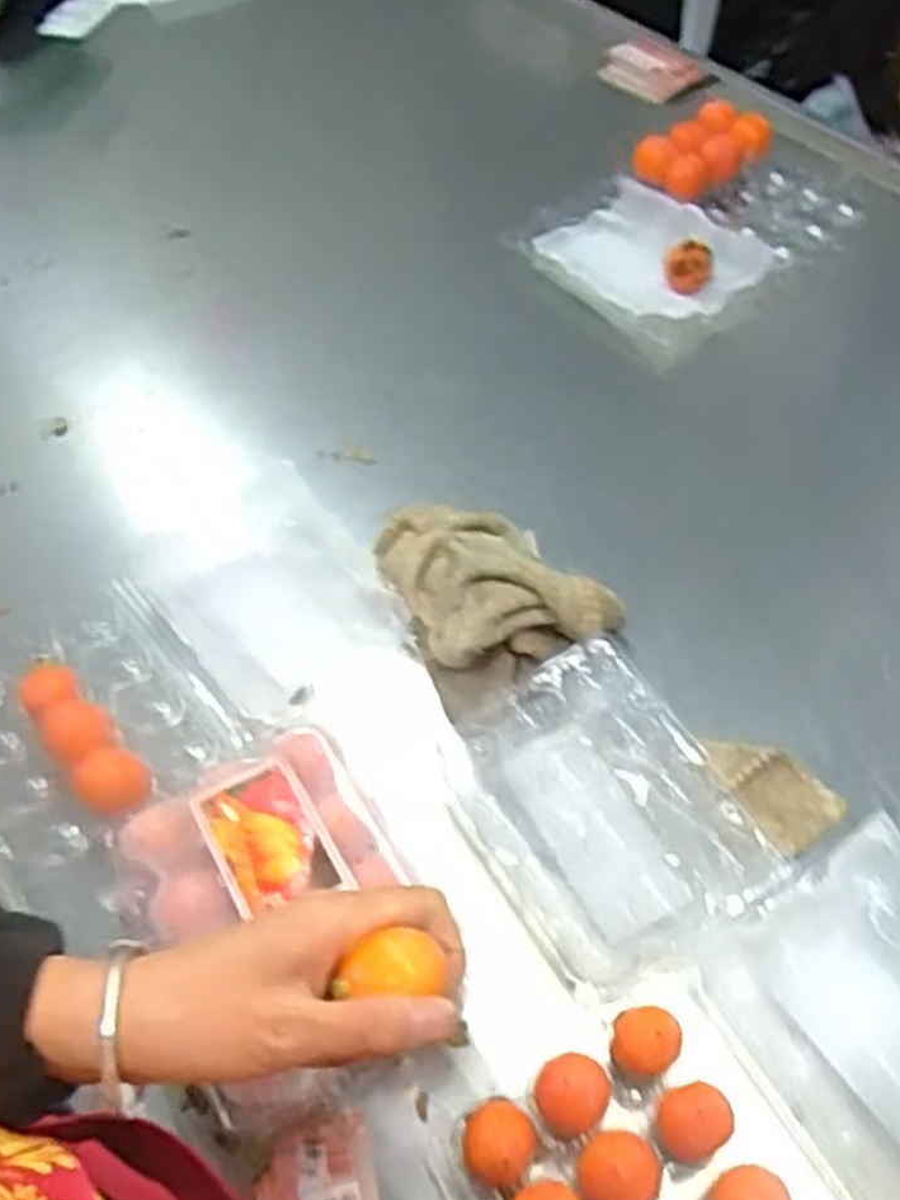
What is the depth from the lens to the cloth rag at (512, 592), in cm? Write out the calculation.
Edges: (393, 592), (615, 594)
Real span across the line of sight: about 16.0 cm
Span in the image = sqrt((615 - 393)^2 + (594 - 592)^2) = 222 px
Focal length: about 1010 px
Depth = focal length * real span / span in the image = 1010 * 16.0 / 222 = 72.8 cm
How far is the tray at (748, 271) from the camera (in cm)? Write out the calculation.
Edges: (514, 246), (863, 212)
Real span across the line of sight: about 35.2 cm
Span in the image = sqrt((863 - 514)^2 + (246 - 212)^2) = 351 px
Depth = focal length * real span / span in the image = 1010 * 35.2 / 351 = 101.3 cm
